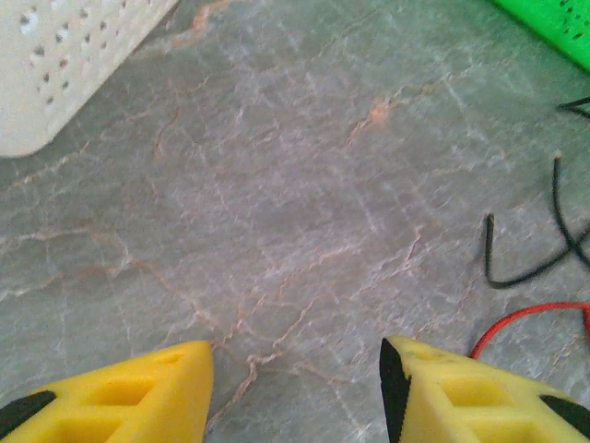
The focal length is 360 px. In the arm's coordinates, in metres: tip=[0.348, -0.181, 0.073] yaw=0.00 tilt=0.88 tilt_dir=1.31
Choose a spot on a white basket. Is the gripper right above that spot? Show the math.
White basket: pixel (64, 71)
Spot straight below the gripper: (252, 362)
Offset right in the image ≈ -0.081 m
Offset up in the image ≈ 0.100 m
Image right, in the arm's axes = (cos(yaw), sin(yaw)) = (cos(0.00), sin(0.00)) = (1.000, 0.000)
Image up, in the arm's axes = (-sin(yaw), cos(yaw)) = (0.000, 1.000)
Move = offset right × image right + offset up × image up = -0.081 × (1.000, 0.000) + 0.100 × (0.000, 1.000) = (-0.081, 0.100) m
New position = tip + move = (0.348, -0.181) + (-0.081, 0.100) = (0.267, -0.081) m
Distance to move = √((-0.081)² + 0.100²) = 0.129 m
Lined up (within 0.02 m)? 0.129 ≥ 0.02, so no
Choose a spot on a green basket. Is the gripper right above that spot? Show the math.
Green basket: pixel (562, 20)
Spot straight below the gripper: (252, 362)
Offset right in the image ≈ 0.207 m
Offset up in the image ≈ 0.226 m
Image right, in the arm's axes = (cos(yaw), sin(yaw)) = (cos(0.00), sin(0.00)) = (1.000, 0.000)
Image up, in the arm's axes = (-sin(yaw), cos(yaw)) = (0.000, 1.000)
Move = offset right × image right + offset up × image up = 0.207 × (1.000, 0.000) + 0.226 × (0.000, 1.000) = (0.207, 0.226) m
New position = tip + move = (0.348, -0.181) + (0.207, 0.226) = (0.555, 0.045) m
Distance to move = √(0.207² + 0.226²) = 0.306 m
Lined up (within 0.02 m)? 0.306 ≥ 0.02, so no
